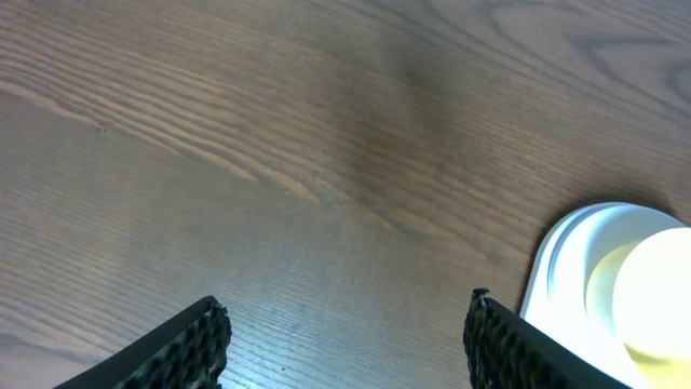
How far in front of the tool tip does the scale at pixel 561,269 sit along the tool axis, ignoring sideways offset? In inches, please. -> 6.3
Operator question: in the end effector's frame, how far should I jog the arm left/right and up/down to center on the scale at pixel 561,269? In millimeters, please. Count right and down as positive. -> (176, 109)
